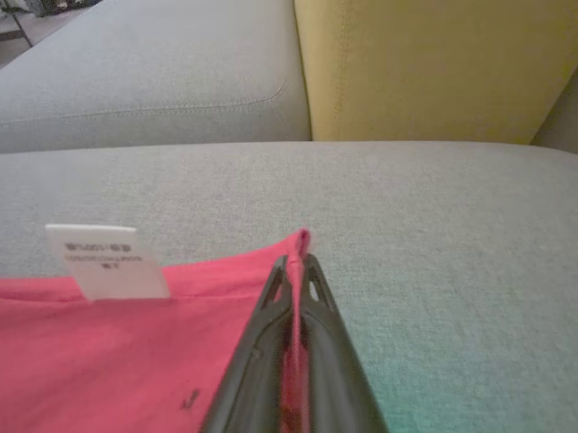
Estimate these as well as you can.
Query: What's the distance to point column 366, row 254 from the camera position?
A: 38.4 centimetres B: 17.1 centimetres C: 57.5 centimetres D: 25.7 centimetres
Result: B
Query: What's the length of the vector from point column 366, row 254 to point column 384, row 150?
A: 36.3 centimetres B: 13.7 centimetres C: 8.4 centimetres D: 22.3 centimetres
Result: B
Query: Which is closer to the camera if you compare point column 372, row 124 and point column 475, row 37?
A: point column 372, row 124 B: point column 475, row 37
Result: B
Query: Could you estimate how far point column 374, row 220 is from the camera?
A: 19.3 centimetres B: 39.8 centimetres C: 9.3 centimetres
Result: A
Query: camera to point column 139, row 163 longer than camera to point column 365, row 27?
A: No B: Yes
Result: A
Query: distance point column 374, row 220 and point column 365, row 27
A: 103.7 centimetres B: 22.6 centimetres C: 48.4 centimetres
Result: B
